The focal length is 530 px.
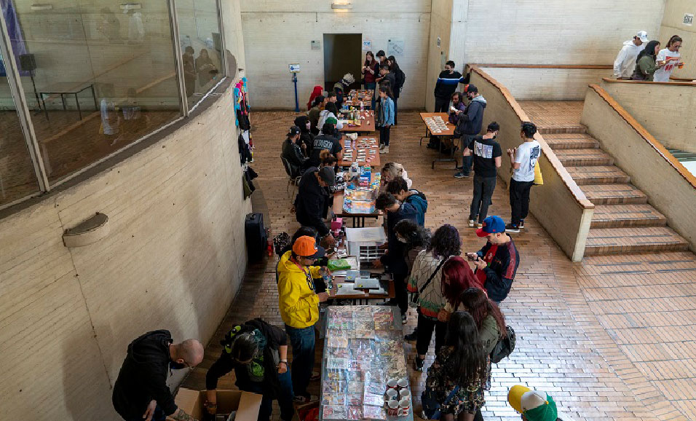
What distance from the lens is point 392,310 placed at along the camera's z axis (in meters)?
5.86

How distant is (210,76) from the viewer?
7.29 m

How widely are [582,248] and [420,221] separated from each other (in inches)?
137

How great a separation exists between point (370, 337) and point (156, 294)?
2220 mm

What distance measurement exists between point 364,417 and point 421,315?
5.31 feet

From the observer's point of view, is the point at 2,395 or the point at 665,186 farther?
the point at 665,186

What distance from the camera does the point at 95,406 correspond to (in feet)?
15.3

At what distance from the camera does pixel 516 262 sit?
5895mm

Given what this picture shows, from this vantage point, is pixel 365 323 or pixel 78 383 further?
pixel 365 323

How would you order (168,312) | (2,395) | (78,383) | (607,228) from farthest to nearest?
(607,228)
(168,312)
(78,383)
(2,395)

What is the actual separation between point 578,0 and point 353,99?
626 centimetres

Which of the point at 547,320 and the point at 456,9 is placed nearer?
the point at 547,320

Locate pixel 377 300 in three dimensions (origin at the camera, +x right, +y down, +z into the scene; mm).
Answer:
(358, 1093, 6426)

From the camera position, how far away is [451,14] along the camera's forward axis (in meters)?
13.4

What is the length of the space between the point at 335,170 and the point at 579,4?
8601mm

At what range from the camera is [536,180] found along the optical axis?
30.1ft

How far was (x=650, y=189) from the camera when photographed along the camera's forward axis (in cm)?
980

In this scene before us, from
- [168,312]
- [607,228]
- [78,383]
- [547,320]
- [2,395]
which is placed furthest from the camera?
[607,228]

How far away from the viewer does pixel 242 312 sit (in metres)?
7.36

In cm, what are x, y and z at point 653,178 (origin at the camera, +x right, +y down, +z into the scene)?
(559, -58, 968)

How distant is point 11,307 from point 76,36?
14.5ft

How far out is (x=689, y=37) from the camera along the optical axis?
1245 centimetres

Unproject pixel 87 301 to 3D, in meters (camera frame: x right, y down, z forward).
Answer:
(-2.16, 0.76, 4.38)
